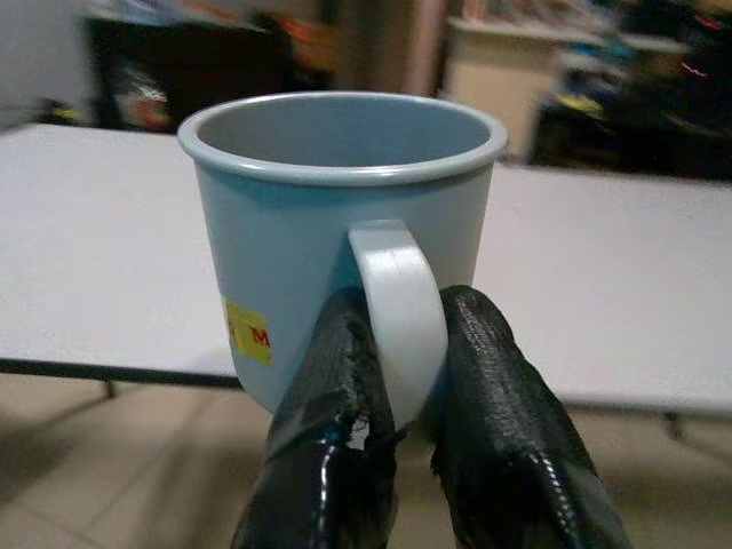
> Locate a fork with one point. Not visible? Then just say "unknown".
unknown
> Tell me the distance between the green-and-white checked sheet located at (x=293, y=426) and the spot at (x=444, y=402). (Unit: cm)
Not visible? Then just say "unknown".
unknown
